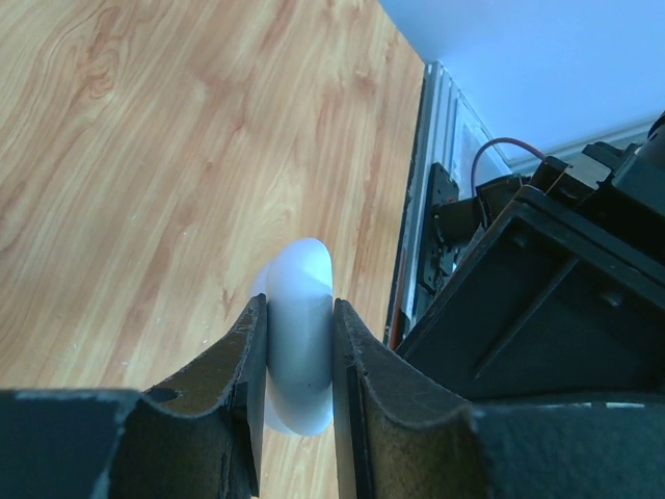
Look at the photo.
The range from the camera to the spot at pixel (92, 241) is 0.28 m.
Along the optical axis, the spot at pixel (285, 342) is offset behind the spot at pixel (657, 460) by 0.10 m.
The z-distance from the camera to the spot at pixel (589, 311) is 0.14 m.
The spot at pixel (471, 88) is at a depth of 0.81 m.
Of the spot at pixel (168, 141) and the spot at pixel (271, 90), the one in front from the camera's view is the spot at pixel (168, 141).
